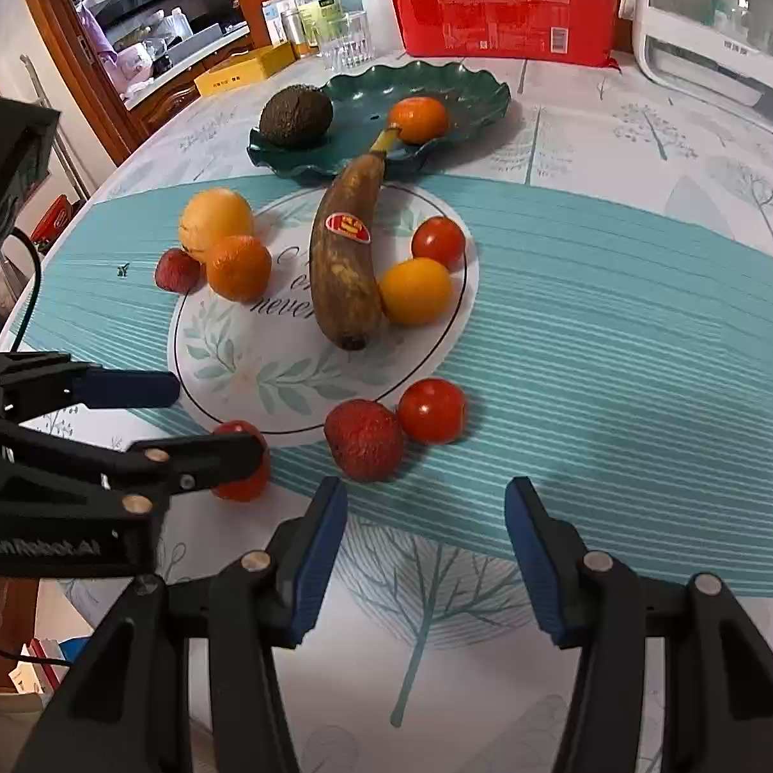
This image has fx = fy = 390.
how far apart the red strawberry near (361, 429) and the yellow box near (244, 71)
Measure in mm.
Measured point to point, the red strawberry near (361, 429) and the yellow box near (244, 71) are 704 millimeters apart.

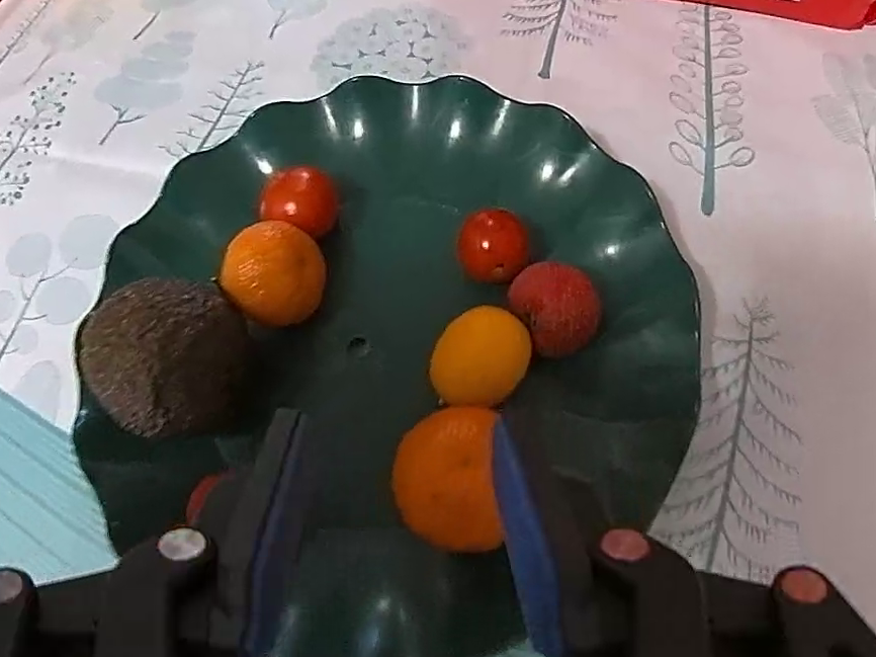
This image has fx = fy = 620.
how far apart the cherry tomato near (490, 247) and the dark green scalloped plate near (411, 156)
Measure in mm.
Measured point to point, the cherry tomato near (490, 247) and the dark green scalloped plate near (411, 156) are 66 millimeters apart.

